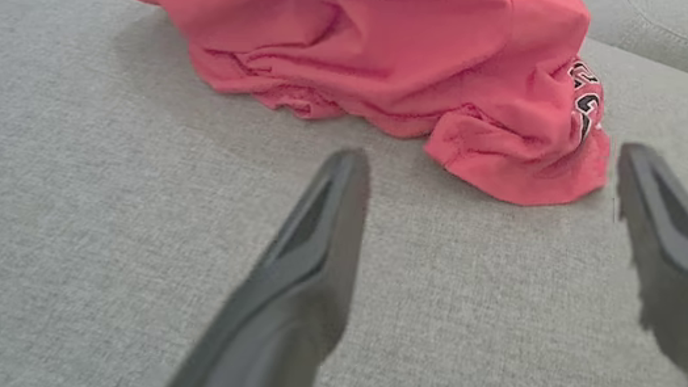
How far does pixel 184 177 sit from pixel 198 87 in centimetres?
6.0

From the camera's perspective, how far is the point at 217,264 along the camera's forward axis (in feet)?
0.78

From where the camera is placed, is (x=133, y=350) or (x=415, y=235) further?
(x=415, y=235)

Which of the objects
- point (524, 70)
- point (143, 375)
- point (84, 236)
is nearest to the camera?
point (143, 375)

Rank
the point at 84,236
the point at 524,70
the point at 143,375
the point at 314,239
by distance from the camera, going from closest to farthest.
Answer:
the point at 314,239
the point at 143,375
the point at 84,236
the point at 524,70

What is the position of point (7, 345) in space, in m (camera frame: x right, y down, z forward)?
(-0.094, 0.043, 0.212)

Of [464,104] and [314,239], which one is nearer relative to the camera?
[314,239]

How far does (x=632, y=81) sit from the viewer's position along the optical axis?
401 mm

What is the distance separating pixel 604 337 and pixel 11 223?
0.21 m

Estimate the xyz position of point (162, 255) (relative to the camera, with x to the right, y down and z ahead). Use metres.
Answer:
(-0.060, 0.020, 0.239)

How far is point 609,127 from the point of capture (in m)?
0.34

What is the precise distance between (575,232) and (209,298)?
0.15 metres

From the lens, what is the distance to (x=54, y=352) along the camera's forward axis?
0.697 ft

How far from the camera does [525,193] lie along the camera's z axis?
0.28 meters

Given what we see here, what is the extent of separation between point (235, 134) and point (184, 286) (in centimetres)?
7.8

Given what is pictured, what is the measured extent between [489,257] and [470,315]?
2.9cm

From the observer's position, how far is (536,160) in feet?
0.91

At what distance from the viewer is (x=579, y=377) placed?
0.22 meters

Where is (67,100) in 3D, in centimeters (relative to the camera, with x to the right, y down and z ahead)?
(-11.2, -4.0, 29.2)

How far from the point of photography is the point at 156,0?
29.9cm

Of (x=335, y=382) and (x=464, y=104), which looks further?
(x=464, y=104)

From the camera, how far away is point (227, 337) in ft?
0.25

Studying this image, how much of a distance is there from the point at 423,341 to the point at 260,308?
15.7 centimetres
